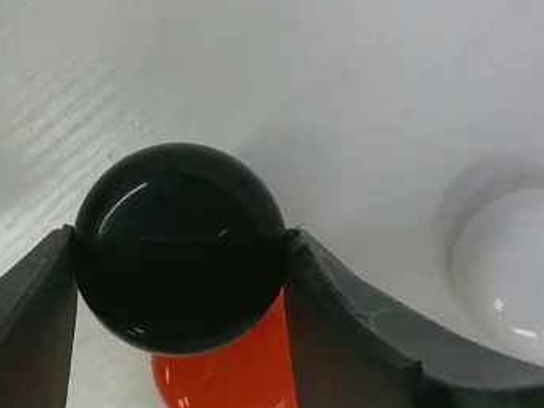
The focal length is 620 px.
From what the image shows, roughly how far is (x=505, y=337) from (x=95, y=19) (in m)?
0.155

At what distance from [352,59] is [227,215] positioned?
86mm

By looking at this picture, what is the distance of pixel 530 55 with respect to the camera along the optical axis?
0.202 m

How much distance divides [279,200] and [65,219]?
0.222 feet

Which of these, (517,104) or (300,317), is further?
(517,104)

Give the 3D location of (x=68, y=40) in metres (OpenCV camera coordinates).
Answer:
(-0.065, -0.052, 0.187)

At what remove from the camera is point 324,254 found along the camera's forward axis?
127 mm

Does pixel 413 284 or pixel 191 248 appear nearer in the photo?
pixel 191 248

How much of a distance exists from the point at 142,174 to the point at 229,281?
0.030 meters

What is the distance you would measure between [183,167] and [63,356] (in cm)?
4.6

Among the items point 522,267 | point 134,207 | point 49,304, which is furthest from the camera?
point 522,267

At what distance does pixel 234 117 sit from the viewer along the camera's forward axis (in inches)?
7.59

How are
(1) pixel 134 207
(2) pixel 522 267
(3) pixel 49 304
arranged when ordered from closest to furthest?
(3) pixel 49 304
(1) pixel 134 207
(2) pixel 522 267

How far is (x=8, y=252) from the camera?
0.186 metres

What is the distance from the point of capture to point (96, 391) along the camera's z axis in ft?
0.621

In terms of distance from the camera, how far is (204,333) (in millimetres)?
137

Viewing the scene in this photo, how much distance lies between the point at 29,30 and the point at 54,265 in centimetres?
10.5

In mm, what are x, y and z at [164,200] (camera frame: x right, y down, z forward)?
(-23, -1, 131)

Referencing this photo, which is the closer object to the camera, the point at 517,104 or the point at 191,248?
the point at 191,248

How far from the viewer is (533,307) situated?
0.599 feet

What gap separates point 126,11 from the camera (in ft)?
0.621

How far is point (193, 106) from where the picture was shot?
192mm

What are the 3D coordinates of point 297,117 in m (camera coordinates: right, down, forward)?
(0.007, -0.027, 0.195)
